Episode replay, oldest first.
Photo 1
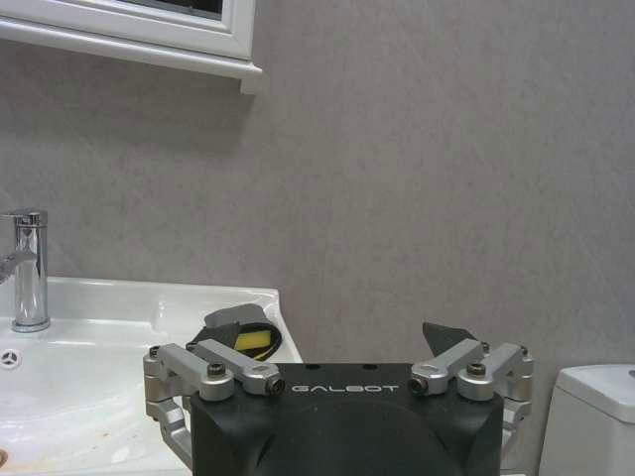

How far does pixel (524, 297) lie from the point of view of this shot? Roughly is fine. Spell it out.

thirty-five inches

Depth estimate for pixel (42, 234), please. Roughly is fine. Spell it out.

twenty-three inches

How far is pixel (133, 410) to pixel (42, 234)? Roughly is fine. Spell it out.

twelve inches

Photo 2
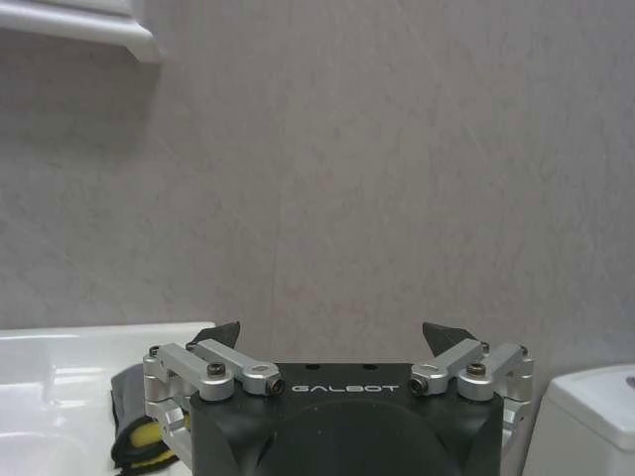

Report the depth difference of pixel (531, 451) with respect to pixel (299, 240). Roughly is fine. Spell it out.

ten inches

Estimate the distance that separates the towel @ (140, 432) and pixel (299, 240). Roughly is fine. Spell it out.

thirteen inches

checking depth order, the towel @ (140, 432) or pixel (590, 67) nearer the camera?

the towel @ (140, 432)

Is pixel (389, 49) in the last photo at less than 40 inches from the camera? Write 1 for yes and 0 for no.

1

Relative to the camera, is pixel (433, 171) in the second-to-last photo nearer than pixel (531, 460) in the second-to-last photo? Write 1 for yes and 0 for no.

1

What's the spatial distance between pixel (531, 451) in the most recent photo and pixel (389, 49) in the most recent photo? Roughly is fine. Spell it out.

thirty-five inches

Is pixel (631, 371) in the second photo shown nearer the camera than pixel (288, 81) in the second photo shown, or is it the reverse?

pixel (288, 81) in the second photo shown

